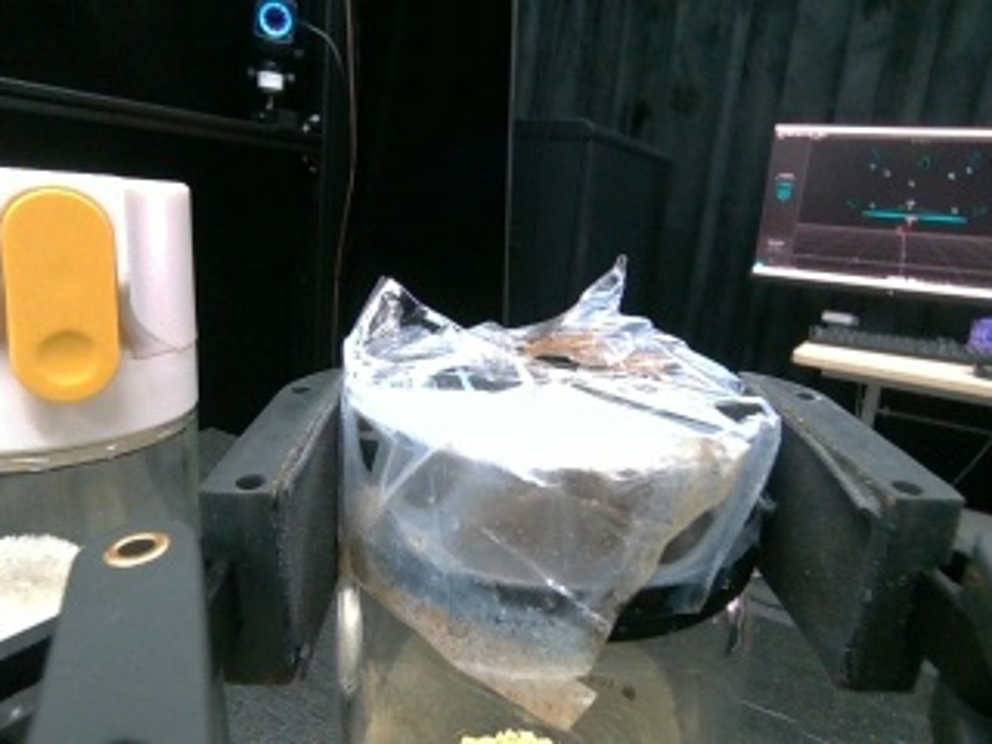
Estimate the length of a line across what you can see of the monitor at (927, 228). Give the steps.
Physical span ~ 34.7 cm
Opposite edges: (926, 291), (930, 127)
Span in the image = sqrt((930 - 926)**2 + (291 - 127)**2) = 164 px
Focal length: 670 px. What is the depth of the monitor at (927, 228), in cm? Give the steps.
Distance = focal length * physical span / span in the image = 670 * 34.7 / 164 = 141.8 cm
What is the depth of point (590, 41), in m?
2.049
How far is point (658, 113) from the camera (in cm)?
197.1
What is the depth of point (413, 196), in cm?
138.1
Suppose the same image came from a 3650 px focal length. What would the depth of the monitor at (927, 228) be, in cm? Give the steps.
Distance = focal length * physical span / span in the image = 3650 * 34.7 / 164 = 772.3 cm
